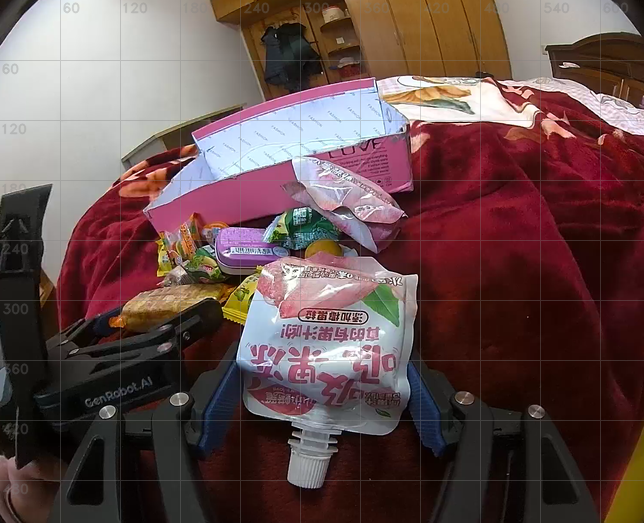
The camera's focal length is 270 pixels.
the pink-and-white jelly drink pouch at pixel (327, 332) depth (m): 0.097
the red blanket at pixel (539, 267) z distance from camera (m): 0.102
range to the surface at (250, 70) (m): 2.751
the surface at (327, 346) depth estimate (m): 0.094
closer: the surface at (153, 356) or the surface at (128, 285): surface at (153, 356)
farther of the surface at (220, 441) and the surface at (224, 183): surface at (224, 183)
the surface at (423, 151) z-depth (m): 0.249
